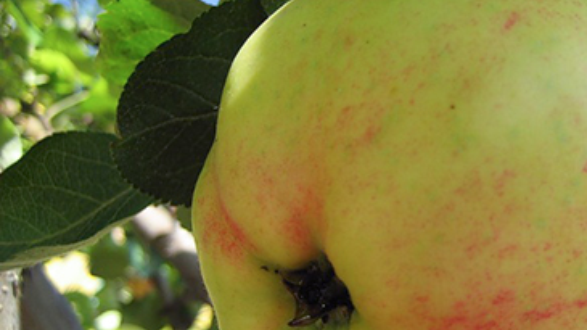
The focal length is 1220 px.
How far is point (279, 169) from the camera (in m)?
0.189
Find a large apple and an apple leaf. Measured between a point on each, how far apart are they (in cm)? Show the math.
Large apple: pixel (444, 203), depth ≈ 17.4 cm
Apple leaf: pixel (180, 102), depth ≈ 23.2 cm
Offset across the image ≈ 5.2 cm
Depth offset = 23.2 - 17.4 = 5.8 cm
Straight-line distance = sqrt(offset across the image^2 + depth offset^2) = sqrt(5.2^2 + 5.8^2) = 7.8 cm
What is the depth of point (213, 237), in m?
0.208
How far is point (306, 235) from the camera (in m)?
0.196
